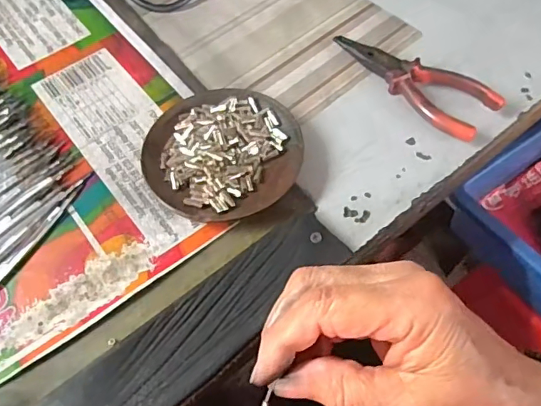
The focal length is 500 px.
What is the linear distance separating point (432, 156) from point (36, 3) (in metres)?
0.391

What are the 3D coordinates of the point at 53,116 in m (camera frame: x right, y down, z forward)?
(-0.175, -0.069, 0.402)

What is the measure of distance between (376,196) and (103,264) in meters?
0.197

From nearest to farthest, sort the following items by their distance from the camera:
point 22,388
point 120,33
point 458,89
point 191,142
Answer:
point 22,388 < point 191,142 < point 458,89 < point 120,33

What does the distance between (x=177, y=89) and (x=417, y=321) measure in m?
0.300

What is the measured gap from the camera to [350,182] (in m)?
0.372

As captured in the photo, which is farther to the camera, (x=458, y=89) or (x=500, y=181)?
(x=500, y=181)

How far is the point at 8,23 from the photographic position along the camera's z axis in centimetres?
46.0

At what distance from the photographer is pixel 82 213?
356mm

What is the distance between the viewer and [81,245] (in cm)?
34.2

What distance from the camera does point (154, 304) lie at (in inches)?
12.54

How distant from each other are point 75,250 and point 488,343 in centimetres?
26.3

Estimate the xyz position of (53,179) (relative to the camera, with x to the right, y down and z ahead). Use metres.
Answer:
(-0.159, -0.017, 0.364)

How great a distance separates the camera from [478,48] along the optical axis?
0.453 meters

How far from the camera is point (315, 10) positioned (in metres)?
0.470

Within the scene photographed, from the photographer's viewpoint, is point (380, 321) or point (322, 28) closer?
point (380, 321)

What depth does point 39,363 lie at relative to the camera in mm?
299

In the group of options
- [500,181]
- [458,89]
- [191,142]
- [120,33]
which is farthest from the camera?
[500,181]

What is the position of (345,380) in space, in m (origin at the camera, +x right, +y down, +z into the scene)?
(0.030, 0.071, 0.200)

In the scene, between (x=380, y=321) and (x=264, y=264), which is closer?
(x=380, y=321)

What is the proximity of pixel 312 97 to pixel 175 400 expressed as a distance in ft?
0.830

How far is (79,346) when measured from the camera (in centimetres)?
30.5

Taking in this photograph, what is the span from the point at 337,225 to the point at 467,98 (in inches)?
6.32
